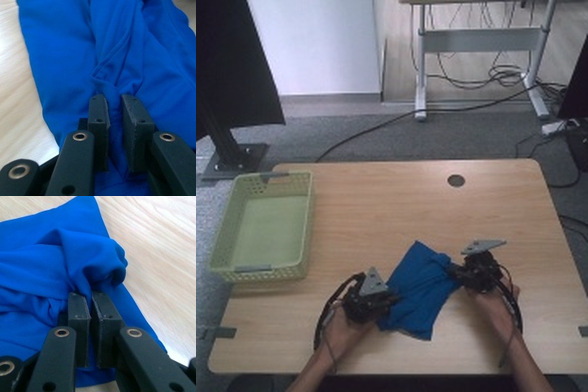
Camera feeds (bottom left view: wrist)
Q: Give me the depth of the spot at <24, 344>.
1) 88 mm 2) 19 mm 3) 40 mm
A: 1)
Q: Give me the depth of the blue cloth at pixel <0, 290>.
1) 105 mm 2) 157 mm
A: 1)
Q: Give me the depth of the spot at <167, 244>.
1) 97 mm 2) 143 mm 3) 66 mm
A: 2)
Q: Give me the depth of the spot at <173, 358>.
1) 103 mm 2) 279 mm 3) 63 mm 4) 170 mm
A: 1)
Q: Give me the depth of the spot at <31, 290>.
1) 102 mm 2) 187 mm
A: 1)
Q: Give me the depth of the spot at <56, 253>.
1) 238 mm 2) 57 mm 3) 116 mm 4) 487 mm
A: 3)
